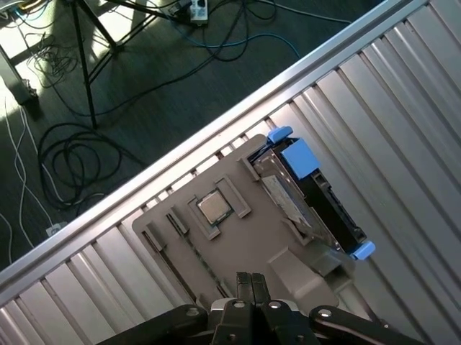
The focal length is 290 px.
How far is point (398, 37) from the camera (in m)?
0.392
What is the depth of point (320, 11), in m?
1.252
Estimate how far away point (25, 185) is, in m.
1.203
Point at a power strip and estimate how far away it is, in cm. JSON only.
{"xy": [200, 14], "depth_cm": 121.4}
